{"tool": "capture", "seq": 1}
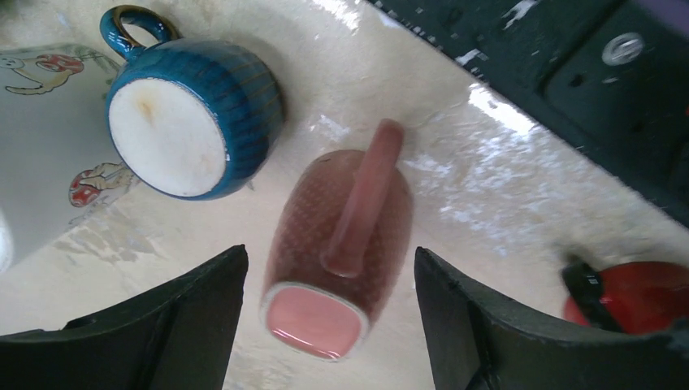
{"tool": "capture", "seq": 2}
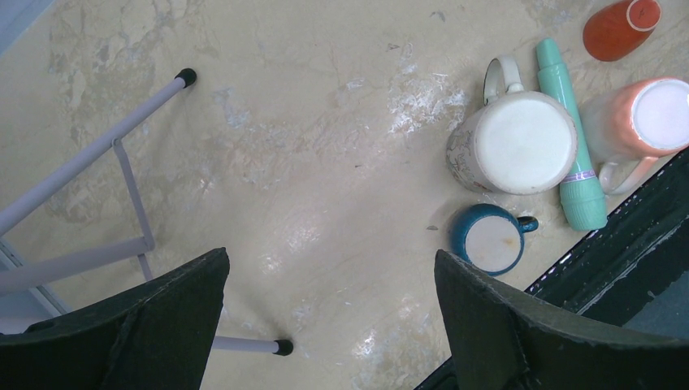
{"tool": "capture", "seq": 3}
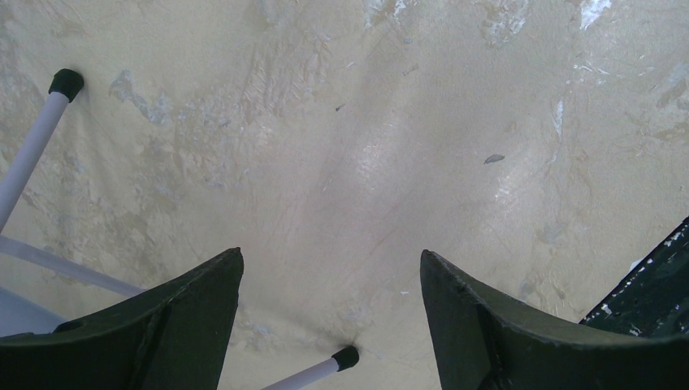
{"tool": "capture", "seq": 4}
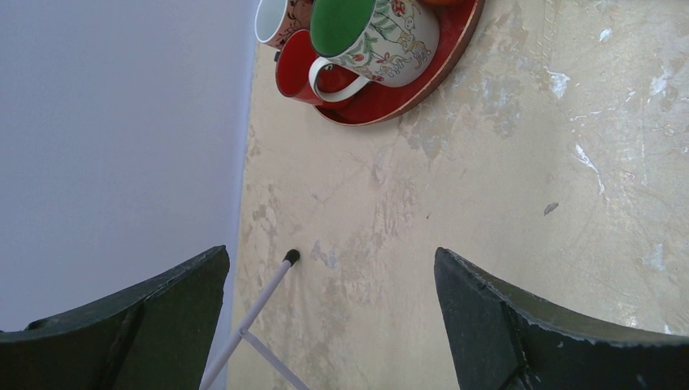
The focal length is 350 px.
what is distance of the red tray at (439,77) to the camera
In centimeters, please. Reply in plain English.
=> Around 37.3 cm.
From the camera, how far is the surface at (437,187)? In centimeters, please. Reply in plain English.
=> Around 38.7 cm.
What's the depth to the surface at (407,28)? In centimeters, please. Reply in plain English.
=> I'd estimate 35.4 cm.
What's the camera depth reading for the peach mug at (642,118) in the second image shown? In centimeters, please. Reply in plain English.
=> Roughly 35.0 cm.
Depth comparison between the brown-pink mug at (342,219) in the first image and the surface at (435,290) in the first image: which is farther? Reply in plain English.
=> The brown-pink mug at (342,219) in the first image is the farther one.
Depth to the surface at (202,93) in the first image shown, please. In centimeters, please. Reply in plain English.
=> About 15.6 cm from the camera.
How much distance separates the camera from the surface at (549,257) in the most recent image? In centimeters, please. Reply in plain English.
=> The camera is 30.3 cm from the surface at (549,257) in the most recent image.
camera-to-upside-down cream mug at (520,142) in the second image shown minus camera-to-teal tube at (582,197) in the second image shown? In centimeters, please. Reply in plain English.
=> Something like -6.8 cm.
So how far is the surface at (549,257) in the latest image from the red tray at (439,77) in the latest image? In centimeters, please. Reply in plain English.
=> Just about 21.0 cm.
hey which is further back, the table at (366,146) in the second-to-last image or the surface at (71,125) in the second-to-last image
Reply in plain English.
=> That's the surface at (71,125) in the second-to-last image.
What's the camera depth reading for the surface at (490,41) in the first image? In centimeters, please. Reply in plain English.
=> Roughly 17.3 cm from the viewpoint.
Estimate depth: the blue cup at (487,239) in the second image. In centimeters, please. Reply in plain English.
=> 38.5 cm from the camera.
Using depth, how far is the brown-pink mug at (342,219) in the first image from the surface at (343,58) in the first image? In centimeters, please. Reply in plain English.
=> approx 9.7 cm
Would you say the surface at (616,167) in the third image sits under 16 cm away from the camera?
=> no
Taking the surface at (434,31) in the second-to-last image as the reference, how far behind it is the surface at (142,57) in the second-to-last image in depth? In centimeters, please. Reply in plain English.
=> 5.4 cm behind.
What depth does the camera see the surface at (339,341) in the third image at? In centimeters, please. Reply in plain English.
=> I'd estimate 37.3 cm.
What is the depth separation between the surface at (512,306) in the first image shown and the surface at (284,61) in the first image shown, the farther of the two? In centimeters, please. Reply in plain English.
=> The surface at (284,61) in the first image shown sits 11.6 cm further back.
